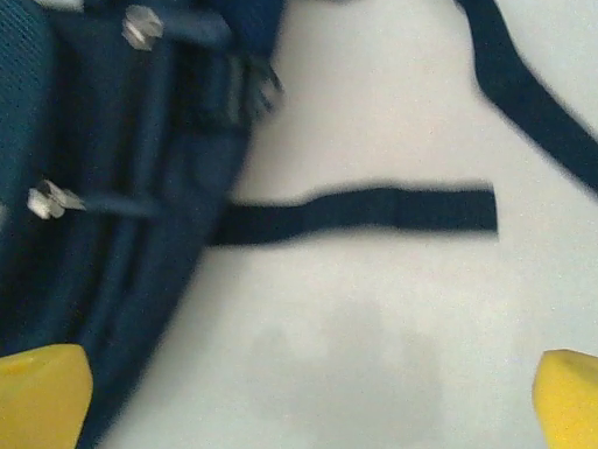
<question>Depth comparison between the bag seen at x=63, y=137 and the spot at x=434, y=281: which is farther?</question>
<answer>The spot at x=434, y=281</answer>
<question>Say the depth of the spot at x=400, y=98. A rough figure will do.</question>
<answer>About 23 cm</answer>
<question>How far into the scene is the spot at x=153, y=37, counting from the camera? A rough figure will do.</question>
<answer>About 19 cm</answer>
<question>Between the spot at x=104, y=36 and the spot at x=402, y=177, how much farther out is the latter? A rough figure will do.</question>
<answer>About 3 cm</answer>
